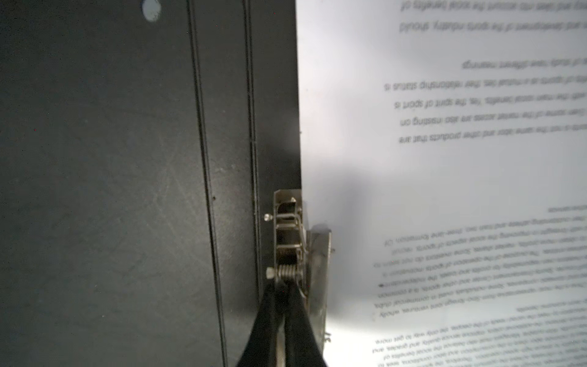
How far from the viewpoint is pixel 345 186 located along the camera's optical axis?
0.09 m

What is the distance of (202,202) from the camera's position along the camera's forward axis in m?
0.09

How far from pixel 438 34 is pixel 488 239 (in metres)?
0.09

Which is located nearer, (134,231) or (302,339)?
(302,339)

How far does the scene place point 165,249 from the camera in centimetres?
9.7

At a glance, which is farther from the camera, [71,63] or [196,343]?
[196,343]

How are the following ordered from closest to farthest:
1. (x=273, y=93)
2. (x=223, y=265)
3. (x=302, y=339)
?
1. (x=302, y=339)
2. (x=273, y=93)
3. (x=223, y=265)

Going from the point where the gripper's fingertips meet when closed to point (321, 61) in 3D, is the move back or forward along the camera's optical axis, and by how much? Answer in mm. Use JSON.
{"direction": "back", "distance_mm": 17}

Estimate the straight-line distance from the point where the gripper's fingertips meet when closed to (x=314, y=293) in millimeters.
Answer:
15

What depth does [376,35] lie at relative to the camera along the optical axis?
0.255 feet

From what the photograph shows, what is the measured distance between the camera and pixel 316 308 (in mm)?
95

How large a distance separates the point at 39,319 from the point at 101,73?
4.49 inches

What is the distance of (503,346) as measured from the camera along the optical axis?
0.12 m

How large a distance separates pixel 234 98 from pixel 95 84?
52 millimetres

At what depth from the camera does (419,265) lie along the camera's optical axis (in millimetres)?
104

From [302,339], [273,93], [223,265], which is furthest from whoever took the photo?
[223,265]

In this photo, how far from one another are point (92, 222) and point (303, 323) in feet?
0.32

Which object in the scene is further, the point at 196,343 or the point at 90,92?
the point at 196,343

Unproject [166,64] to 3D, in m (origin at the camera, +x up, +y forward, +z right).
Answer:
(0.041, 0.079, -0.045)

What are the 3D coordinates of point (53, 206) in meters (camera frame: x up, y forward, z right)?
(-0.011, 0.087, -0.097)

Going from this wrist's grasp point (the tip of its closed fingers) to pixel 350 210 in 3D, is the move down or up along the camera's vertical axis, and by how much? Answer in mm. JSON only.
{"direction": "up", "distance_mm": 37}

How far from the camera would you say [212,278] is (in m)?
0.10

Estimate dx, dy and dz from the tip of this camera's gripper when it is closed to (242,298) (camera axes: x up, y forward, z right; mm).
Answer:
(-9, 15, -20)

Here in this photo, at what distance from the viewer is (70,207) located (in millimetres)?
88

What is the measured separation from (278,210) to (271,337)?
1.74 inches

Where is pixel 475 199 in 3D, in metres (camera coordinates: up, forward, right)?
(-0.009, 0.096, 0.091)

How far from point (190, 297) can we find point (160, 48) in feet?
0.35
